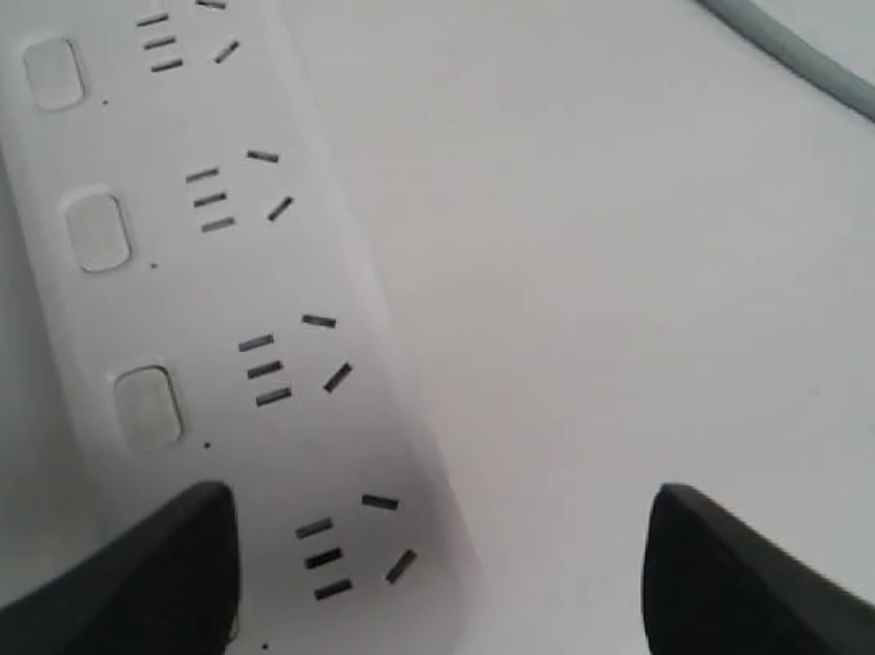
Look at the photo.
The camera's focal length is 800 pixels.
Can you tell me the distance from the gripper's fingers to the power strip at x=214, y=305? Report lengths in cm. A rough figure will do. 9 cm
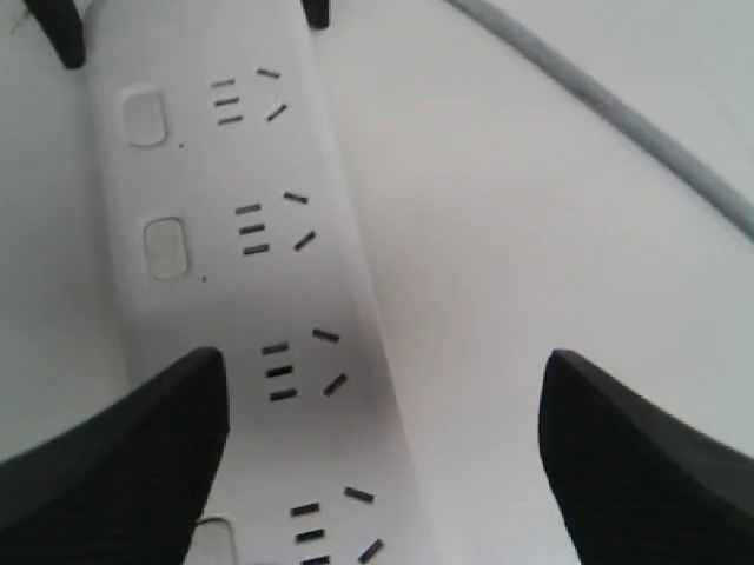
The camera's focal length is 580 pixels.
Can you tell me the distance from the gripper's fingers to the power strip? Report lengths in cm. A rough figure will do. 7 cm
